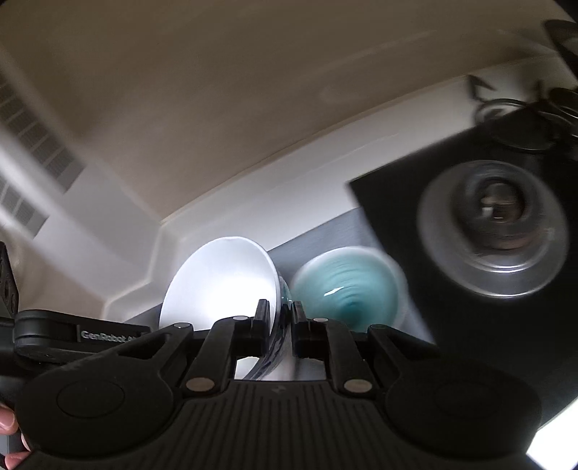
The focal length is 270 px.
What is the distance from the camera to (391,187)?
350 mm

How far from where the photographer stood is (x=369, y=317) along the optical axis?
10.22 inches

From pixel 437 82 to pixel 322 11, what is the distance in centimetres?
23.8

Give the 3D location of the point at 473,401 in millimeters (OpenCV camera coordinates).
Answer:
(45, 37, 40)

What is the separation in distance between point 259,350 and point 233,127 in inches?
15.57

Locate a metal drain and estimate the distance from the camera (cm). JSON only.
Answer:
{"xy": [495, 224], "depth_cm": 20.4}

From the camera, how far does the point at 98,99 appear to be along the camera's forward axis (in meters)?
0.329

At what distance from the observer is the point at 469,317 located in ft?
0.668

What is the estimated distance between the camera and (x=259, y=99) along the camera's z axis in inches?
14.99

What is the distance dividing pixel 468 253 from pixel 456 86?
13.09 inches

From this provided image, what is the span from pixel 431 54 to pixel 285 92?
27.1cm

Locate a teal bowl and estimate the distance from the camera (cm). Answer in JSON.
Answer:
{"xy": [347, 289], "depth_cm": 28.2}

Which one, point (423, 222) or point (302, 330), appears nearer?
point (302, 330)

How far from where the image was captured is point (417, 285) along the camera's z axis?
25.5 centimetres

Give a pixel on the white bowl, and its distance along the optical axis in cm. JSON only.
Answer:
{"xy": [220, 282], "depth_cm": 20.0}

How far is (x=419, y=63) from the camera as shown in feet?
1.098

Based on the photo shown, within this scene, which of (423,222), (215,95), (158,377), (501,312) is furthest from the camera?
(215,95)

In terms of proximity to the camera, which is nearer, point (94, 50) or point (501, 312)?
point (501, 312)

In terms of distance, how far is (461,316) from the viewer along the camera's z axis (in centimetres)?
20.9

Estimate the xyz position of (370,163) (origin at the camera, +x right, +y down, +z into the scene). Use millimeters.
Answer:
(148, -121, 400)
